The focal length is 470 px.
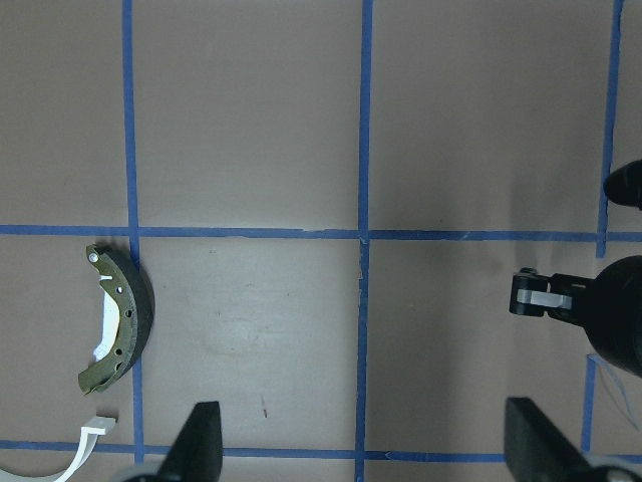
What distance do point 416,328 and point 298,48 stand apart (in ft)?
1.014

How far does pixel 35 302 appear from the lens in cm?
49.3

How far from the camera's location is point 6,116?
18.67 inches

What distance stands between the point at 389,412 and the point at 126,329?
0.286 metres

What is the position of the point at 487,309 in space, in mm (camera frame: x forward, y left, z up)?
(483, -170, -69)

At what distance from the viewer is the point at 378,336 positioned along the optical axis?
488mm

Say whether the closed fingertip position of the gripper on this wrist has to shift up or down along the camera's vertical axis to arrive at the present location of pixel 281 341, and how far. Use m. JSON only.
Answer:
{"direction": "down", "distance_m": 0.047}

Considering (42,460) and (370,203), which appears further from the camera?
(42,460)

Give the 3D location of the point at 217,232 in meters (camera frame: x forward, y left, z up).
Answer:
(0.481, 0.110, 0.011)

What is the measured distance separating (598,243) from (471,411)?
21.7cm

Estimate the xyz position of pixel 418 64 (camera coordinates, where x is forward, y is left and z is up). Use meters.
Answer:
(0.461, -0.094, 0.176)

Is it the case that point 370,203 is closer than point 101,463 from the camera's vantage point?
Yes

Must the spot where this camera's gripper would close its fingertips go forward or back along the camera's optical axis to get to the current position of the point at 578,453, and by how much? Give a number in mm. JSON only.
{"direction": "back", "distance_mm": 48}

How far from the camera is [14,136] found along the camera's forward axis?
1.562ft

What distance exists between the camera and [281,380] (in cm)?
49.5

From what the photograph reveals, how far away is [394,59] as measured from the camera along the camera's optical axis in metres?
0.461

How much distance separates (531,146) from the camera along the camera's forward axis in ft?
1.531

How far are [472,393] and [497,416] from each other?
0.036 meters

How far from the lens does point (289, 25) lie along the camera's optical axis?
0.460m

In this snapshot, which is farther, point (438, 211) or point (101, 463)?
point (101, 463)

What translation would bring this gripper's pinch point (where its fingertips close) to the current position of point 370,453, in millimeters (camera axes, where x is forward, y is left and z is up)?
(340, -38, -169)

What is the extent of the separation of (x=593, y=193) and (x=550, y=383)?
0.661 feet

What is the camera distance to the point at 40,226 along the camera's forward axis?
19.08 inches

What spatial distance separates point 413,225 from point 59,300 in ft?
1.248

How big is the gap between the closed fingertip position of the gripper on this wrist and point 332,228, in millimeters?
327
